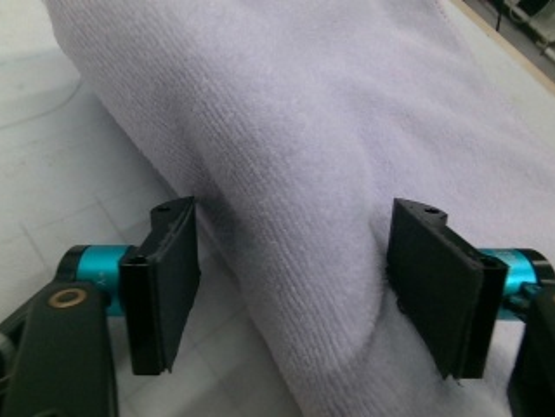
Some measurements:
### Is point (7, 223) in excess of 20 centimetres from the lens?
no

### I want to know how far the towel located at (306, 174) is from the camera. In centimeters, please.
about 8.5 centimetres

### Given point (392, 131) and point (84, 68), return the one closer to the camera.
point (84, 68)

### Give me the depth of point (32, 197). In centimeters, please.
about 9.7 centimetres

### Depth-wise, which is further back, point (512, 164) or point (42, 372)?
point (512, 164)

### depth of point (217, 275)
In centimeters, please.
about 10.8 centimetres

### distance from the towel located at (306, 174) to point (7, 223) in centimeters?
about 7.6 centimetres

